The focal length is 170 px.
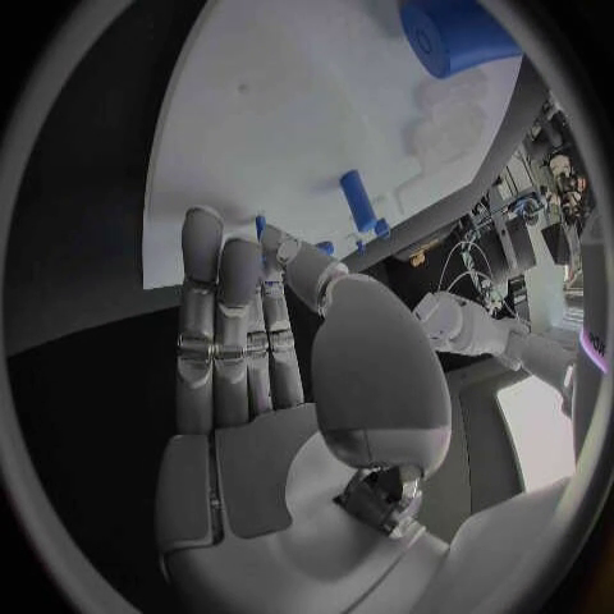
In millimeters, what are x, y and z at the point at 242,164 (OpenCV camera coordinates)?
(-35, -67, 84)

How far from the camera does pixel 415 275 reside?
2812 mm

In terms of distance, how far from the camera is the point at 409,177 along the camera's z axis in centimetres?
15.6

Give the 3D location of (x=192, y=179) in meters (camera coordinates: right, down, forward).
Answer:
(-0.063, -0.059, 0.077)

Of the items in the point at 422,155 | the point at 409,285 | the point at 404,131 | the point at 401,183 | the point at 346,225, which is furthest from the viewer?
the point at 409,285

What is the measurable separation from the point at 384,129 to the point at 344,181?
4.5cm

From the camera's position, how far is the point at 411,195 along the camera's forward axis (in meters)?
0.20

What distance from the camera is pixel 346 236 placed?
0.27m

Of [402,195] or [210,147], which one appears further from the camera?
[402,195]

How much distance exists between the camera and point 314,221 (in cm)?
18.7

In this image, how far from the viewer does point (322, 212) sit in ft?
0.57

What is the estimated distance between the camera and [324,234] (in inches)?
9.22

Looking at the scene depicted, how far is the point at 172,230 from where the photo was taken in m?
0.10

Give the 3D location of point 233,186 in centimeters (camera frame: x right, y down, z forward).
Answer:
(-4.5, -6.3, 9.7)

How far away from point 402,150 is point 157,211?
0.19 metres

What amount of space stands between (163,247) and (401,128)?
201 mm

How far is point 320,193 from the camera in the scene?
142 mm

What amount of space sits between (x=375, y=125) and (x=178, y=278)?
8.35 inches

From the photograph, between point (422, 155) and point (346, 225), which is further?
point (346, 225)

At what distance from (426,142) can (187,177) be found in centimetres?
19.1

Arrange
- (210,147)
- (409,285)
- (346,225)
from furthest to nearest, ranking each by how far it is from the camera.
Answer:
(409,285) > (346,225) > (210,147)

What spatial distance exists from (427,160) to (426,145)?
2.8cm
